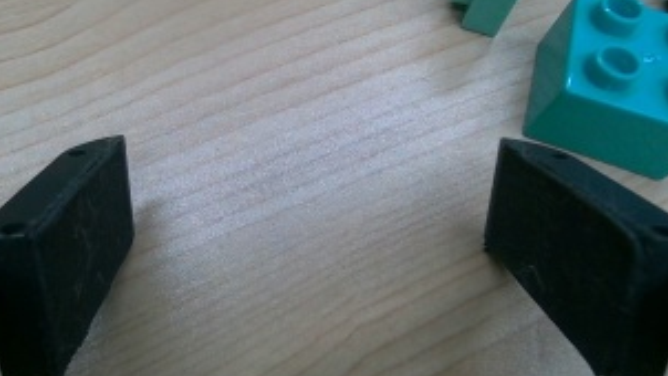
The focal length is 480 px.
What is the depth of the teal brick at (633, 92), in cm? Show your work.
True size ~ 3.6 cm
Edges: (615, 163), (656, 10)
Size in the image = sqrt((656 - 615)**2 + (163 - 10)**2) = 158 px
Depth = focal length * true size / size in the image = 480 * 3.6 / 158 = 10.9 cm
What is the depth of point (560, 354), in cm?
9.2
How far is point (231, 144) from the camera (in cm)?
11.4
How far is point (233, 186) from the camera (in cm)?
10.9
